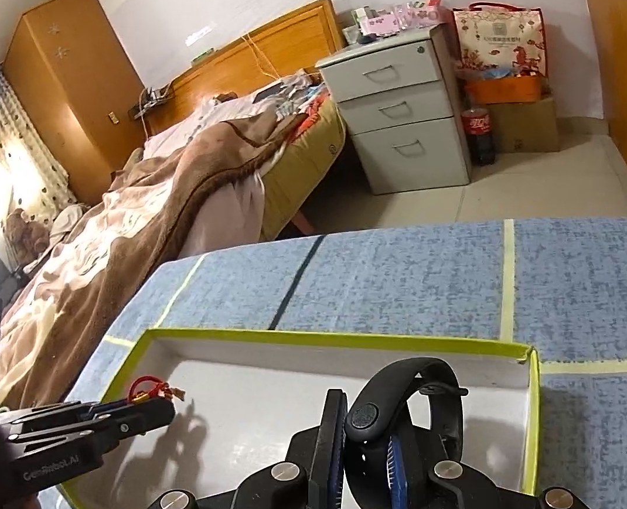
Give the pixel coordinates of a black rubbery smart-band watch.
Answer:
[412,416]

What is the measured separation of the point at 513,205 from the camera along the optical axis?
1.038 metres

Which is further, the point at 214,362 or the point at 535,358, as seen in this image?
the point at 214,362

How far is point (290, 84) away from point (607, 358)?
1523 millimetres

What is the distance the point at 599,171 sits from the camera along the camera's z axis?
98.1 cm

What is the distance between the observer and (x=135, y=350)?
0.261 m

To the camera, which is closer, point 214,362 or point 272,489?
point 272,489

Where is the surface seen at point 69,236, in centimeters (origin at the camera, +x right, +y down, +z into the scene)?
(-128.8, -14.9, 158.7)

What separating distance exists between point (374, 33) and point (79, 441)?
144.2 centimetres

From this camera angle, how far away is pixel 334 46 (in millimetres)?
1393

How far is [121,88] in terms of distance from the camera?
1.994 metres

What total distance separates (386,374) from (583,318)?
126 millimetres

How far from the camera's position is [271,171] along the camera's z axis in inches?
39.14

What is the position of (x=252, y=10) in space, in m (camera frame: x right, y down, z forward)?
(-0.353, -1.260, 1.529)

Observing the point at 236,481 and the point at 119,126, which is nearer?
the point at 236,481

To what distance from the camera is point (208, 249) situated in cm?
72.9

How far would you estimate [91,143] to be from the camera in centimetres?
188.1

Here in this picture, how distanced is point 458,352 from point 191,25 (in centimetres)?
223.4
